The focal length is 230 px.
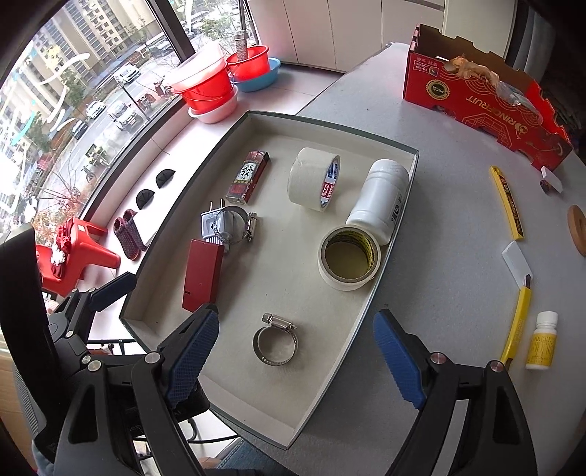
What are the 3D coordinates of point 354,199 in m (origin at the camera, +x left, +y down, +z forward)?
(-0.057, -0.050, 0.210)

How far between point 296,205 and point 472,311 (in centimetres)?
20.1

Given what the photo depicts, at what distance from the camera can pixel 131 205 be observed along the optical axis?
1.057 metres

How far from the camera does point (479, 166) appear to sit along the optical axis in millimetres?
202

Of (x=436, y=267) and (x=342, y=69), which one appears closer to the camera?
(x=436, y=267)

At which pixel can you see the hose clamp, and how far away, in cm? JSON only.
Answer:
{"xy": [275, 342], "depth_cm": 18.1}

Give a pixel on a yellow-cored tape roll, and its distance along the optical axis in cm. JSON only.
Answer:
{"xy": [349, 258], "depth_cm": 19.3}

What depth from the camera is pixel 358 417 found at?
0.151 meters

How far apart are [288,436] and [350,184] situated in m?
0.239

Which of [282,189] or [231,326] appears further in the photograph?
[282,189]

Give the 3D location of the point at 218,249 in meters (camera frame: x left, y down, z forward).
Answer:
(0.066, -0.001, 0.186)

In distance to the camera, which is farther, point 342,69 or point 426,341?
point 342,69

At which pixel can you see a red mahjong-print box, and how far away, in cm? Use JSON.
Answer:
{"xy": [249, 177], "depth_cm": 22.5}

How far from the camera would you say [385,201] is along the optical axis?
0.536 feet

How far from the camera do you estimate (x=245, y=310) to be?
0.193m

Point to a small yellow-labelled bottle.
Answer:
(543, 340)

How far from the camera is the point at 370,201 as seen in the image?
0.166 m

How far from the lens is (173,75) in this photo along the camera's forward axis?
743 mm

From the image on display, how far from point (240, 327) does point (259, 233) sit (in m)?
0.089

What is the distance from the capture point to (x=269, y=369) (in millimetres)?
174

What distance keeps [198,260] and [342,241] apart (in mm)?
129
